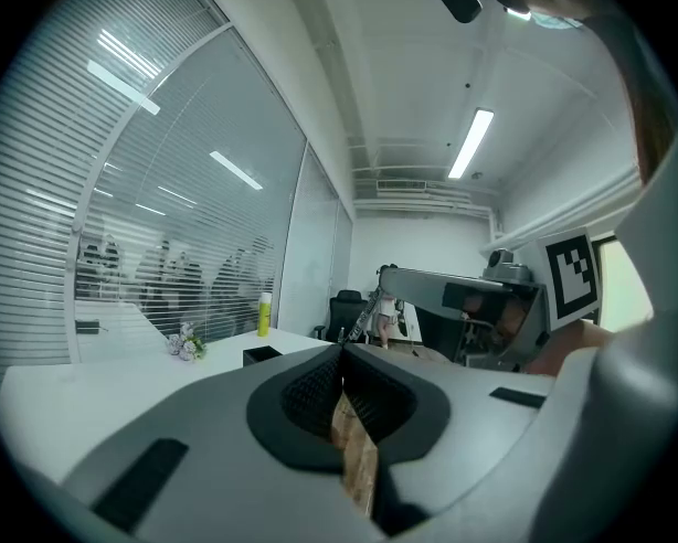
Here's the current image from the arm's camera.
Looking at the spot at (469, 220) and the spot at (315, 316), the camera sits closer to the spot at (315, 316).
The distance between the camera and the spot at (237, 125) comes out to 0.60 m.
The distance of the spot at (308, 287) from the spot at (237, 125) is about 1.37 m.
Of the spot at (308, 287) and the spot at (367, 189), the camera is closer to the spot at (308, 287).
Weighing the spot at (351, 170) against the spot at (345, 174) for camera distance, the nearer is the spot at (345, 174).
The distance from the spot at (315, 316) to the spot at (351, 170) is 2.72 m.
